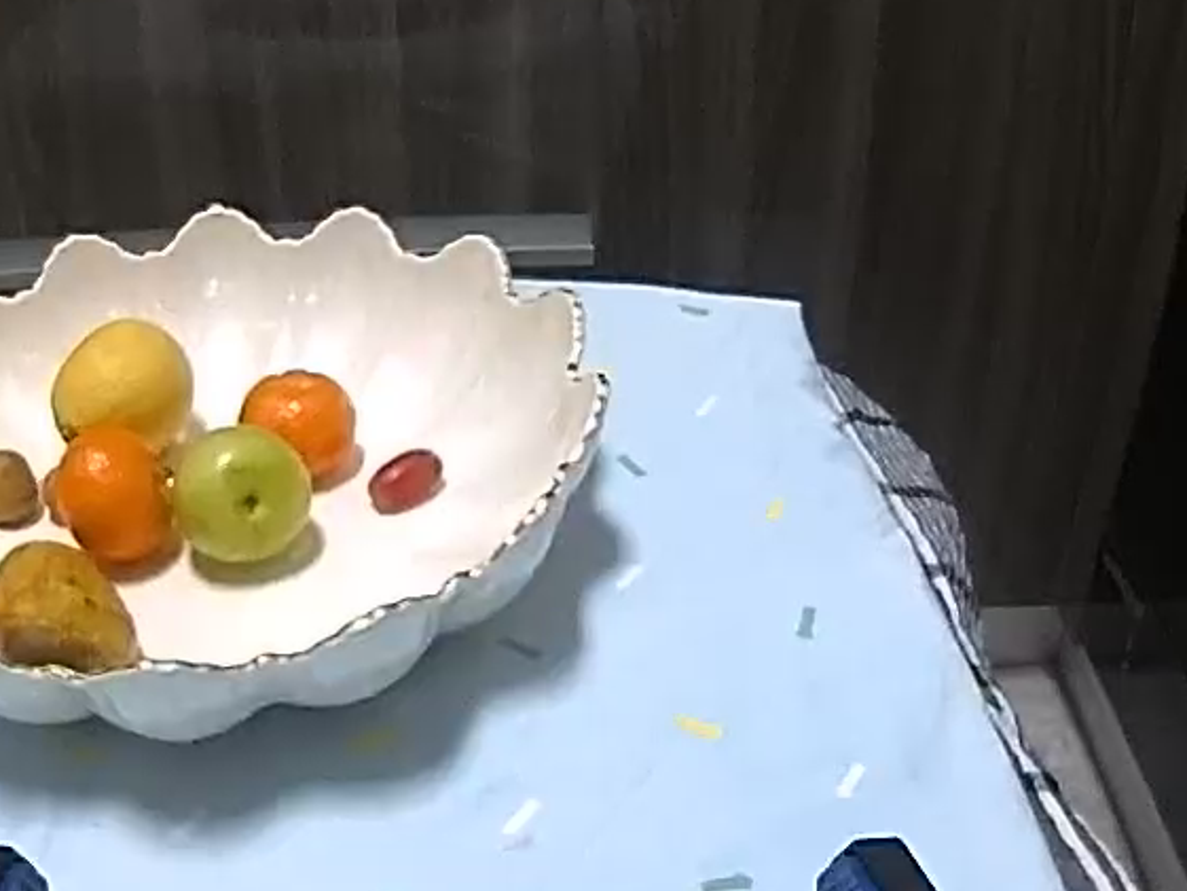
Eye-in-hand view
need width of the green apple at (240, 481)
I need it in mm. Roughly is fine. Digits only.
47
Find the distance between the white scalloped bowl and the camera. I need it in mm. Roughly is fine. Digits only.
509
